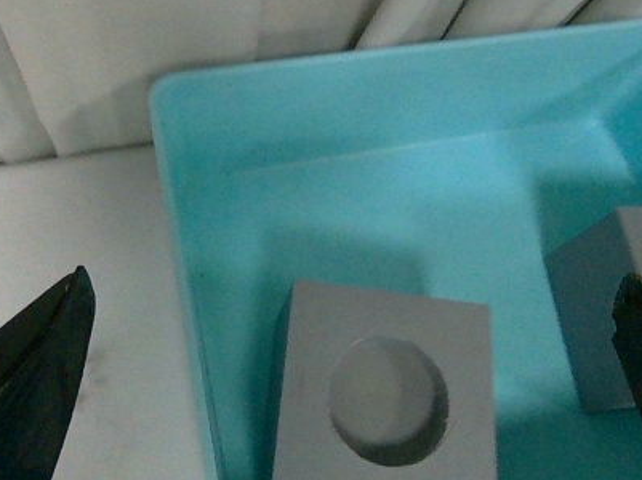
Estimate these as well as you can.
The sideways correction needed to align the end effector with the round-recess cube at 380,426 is 3.2 centimeters right.
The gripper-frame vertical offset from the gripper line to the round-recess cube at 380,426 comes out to 16.3 centimeters down.
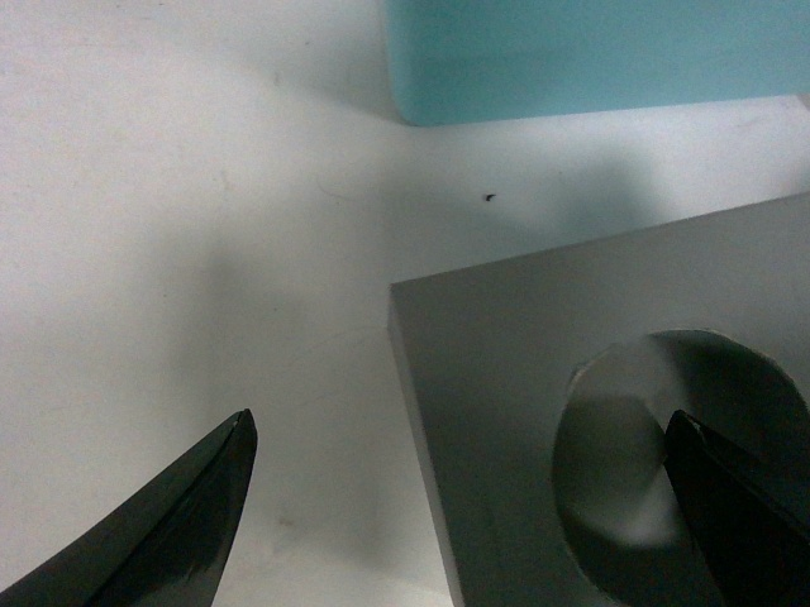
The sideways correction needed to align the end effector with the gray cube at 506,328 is 1.0 centimeters right.
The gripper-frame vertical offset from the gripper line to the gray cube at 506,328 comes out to 2.0 centimeters up.
